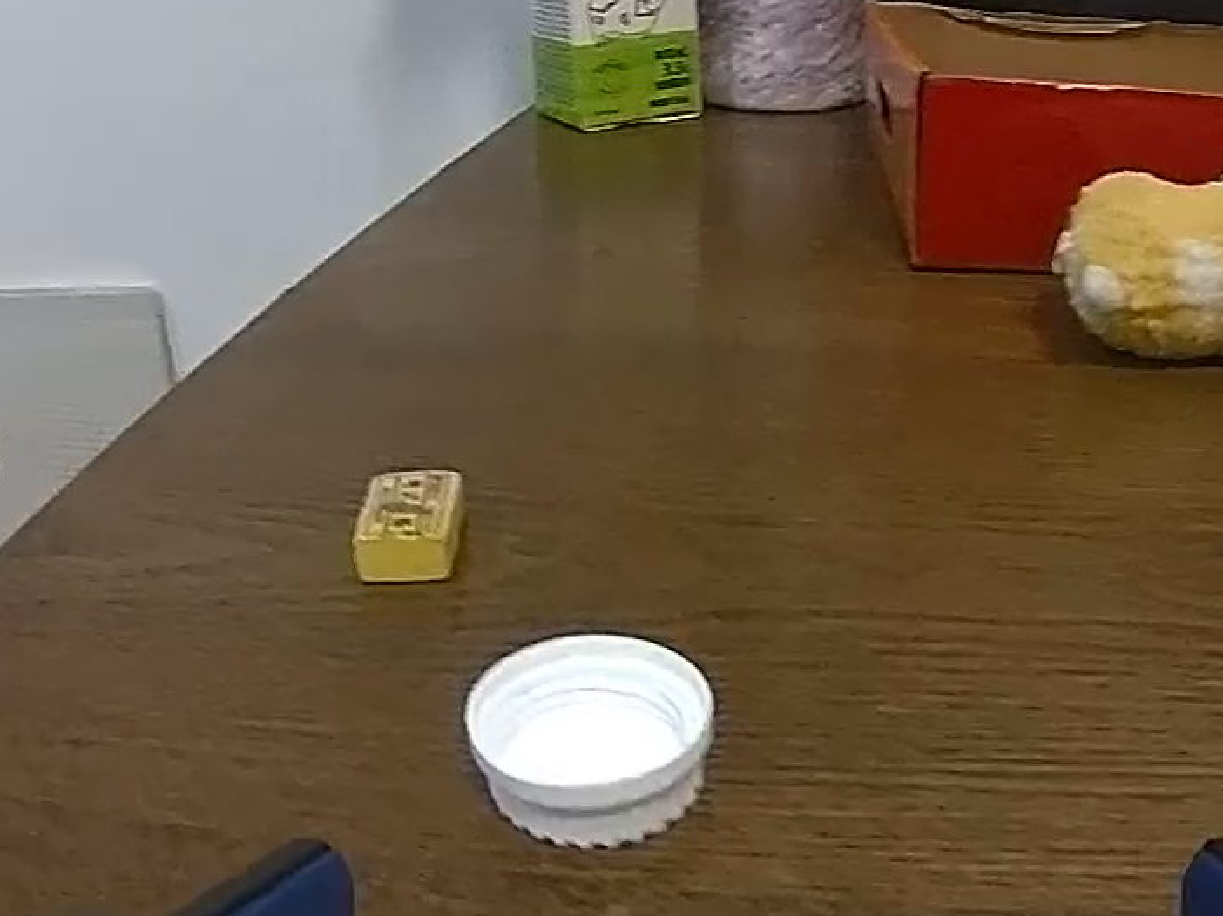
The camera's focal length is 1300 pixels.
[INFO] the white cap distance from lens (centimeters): 20.8
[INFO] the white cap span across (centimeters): 4.0
